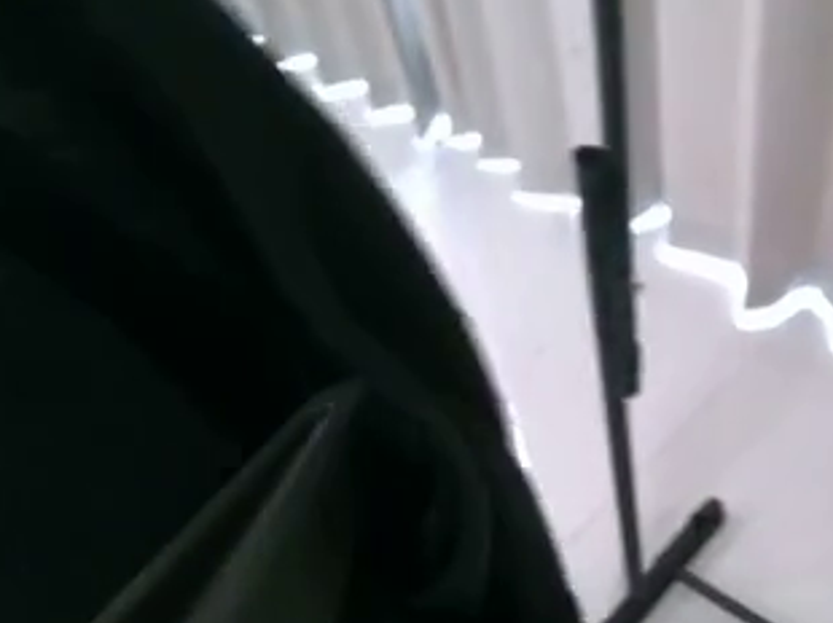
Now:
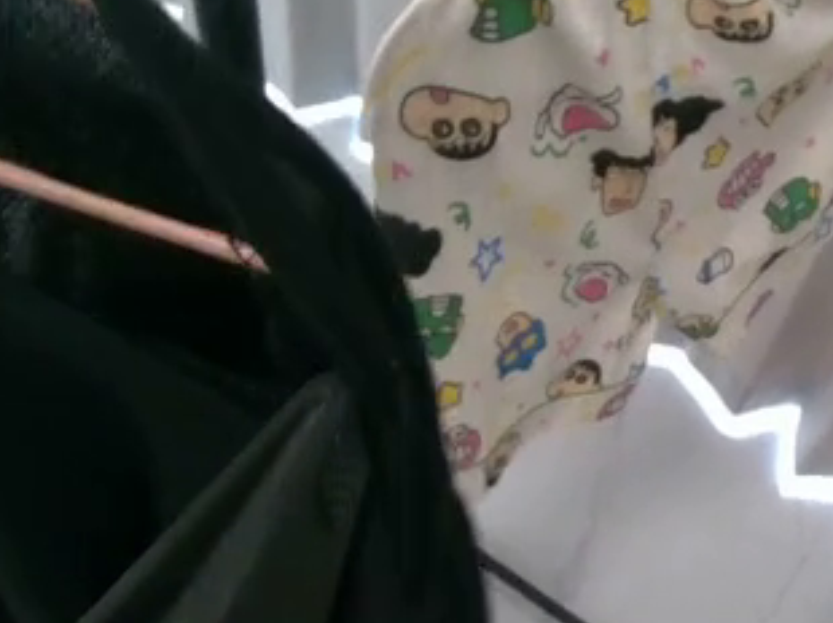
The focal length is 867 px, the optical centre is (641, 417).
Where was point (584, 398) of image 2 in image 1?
out of view
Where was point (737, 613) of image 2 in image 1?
out of view
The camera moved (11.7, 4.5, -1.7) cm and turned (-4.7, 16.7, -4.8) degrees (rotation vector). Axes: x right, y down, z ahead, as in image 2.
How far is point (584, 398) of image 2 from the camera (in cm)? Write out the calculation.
Same point in image 1: out of view, so can't triangulate
Depth ~ 66.5 cm
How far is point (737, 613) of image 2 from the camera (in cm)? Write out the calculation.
Same point in image 1: out of view, so can't triangulate
Depth ~ 121.6 cm
